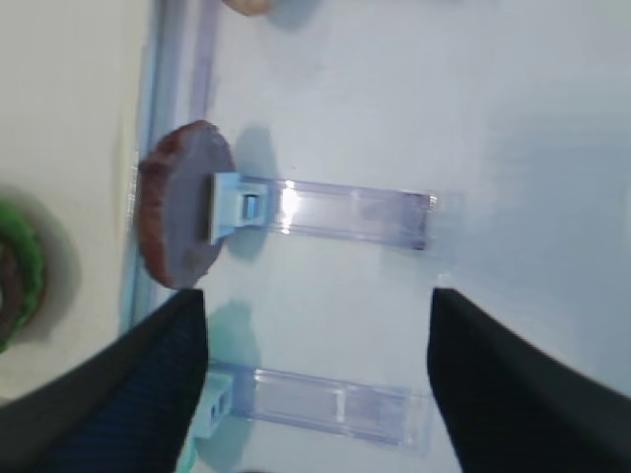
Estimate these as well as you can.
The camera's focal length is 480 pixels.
Question: Depth of the spare patty at (177, 202) from the viewer? Answer in a sentence.
Answer: Along the camera's viewing axis, the spare patty at (177, 202) is 23.2 centimeters out.

Question: Report the depth value at the spot at (426, 147). Answer in a sentence.
Answer: The estimated depth of the spot at (426, 147) from the camera is 28.5 centimeters.

Question: the camera and the spot at (83, 166) less than 20 centimeters apart? Answer yes or no.
Answer: No

